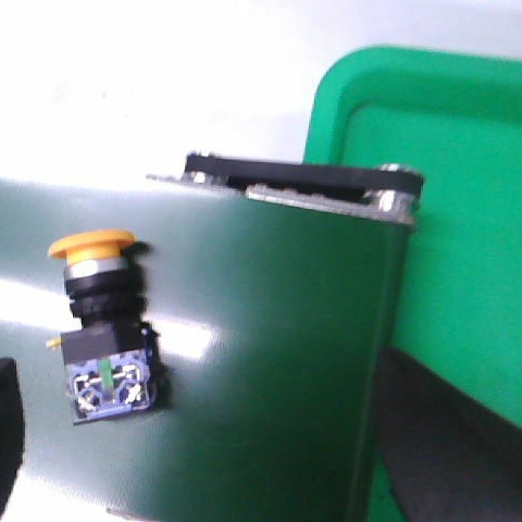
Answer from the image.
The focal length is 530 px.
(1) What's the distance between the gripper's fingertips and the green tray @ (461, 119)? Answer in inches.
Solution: 10.5 in
